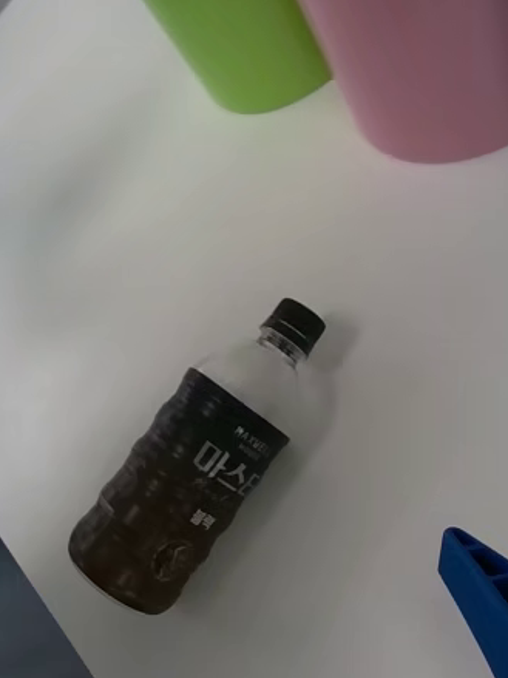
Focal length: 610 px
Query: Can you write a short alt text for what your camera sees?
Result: A plastic bottle with a dark label lies on a white surface near a green and a pink container.
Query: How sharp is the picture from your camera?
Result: Somewhat soft and slightly blurry
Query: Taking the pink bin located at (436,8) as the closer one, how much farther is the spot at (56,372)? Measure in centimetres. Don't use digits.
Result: seventeen centimetres
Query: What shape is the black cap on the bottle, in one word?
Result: Cylindrical
